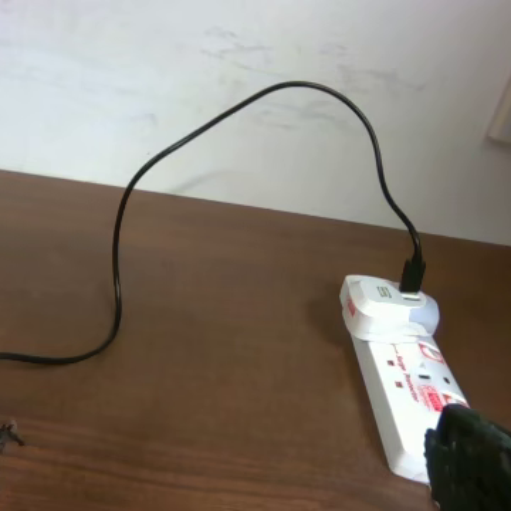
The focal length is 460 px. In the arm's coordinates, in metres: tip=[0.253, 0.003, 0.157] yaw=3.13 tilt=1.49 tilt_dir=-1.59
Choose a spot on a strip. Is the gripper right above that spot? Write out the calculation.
Strip: at (406, 369)
Going straight down, the gripper lands: below the image
Error right in the image ≈ 0.158 m
Error up in the image ≈ 0.188 m
Image right, in the arm's axes = (cos(yaw), sin(yaw)) = (cos(3.13), sin(3.13)) = (-1.000, 0.012)
Image up, in the arm's axes = (-sin(yaw), cos(yaw)) = (-0.012, -1.000)
Move = error right × image right + error up × image up = 0.158 × (-1.000, 0.012) + 0.188 × (-0.012, -1.000) = (-0.160, -0.186) m
New position = tip + move = (0.253, 0.003) + (-0.160, -0.186) = (0.093, -0.183) m
Length of the move = √((-0.160)² + (-0.186)²) = 0.245 m
Lined up (within 0.02 m)? 0.245 ≥ 0.02, so no
